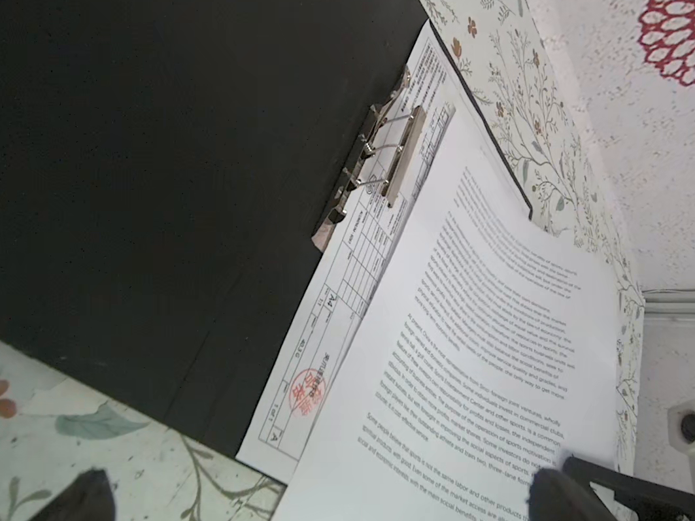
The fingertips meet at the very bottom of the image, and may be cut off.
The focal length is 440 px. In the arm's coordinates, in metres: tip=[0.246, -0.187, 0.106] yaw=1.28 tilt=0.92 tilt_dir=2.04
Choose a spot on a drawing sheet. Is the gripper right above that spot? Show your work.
Drawing sheet: pixel (351, 265)
Where the gripper would land: (140, 412)
Gap right in the picture ≈ 0.112 m
Gap up in the picture ≈ 0.055 m
Picture right, in the arm's axes = (cos(yaw), sin(yaw)) = (cos(1.28), sin(1.28)) = (0.287, 0.958)
Picture up, in the arm's axes = (-sin(yaw), cos(yaw)) = (-0.958, 0.287)
Move = gap right · picture right + gap up · picture up = 0.112 · (0.287, 0.958) + 0.055 · (-0.958, 0.287) = (-0.021, 0.123) m
Goal = tip + move = (0.246, -0.187) + (-0.021, 0.123) = (0.225, -0.064) m
Distance to move = √((-0.021)² + 0.123²) = 0.125 m
Lined up (within 0.02 m)? 0.125 ≥ 0.02, so no
